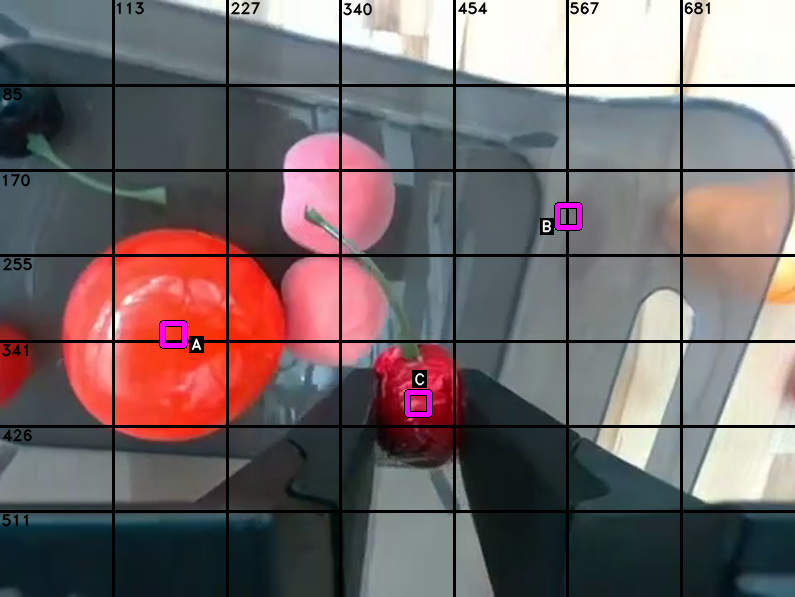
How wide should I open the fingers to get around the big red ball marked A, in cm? 5.1 cm
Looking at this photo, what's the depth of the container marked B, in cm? 18.7 cm
